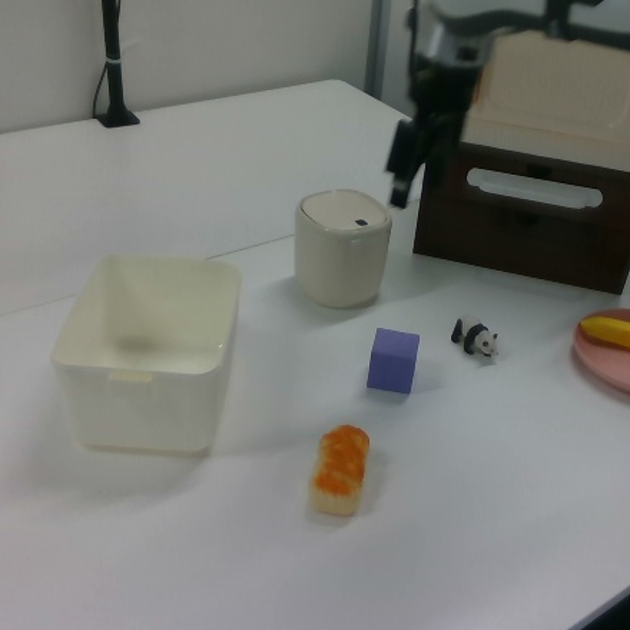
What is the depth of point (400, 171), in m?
0.946
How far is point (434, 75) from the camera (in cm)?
93.6
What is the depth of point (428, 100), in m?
0.939
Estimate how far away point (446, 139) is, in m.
1.010
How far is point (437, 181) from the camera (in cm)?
106.1
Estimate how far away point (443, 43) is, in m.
0.900
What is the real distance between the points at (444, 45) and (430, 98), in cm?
6.0
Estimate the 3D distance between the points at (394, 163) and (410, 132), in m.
0.041
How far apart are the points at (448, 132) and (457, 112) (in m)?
0.048
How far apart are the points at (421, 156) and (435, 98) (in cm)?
6.6
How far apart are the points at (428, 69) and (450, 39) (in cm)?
4.3
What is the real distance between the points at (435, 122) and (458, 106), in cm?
3.3
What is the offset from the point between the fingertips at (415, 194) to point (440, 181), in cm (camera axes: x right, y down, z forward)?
3.1, -1.9, 2.7
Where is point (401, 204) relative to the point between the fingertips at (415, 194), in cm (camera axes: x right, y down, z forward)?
-1.9, 1.7, -4.7
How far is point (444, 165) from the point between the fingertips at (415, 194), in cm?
5.3
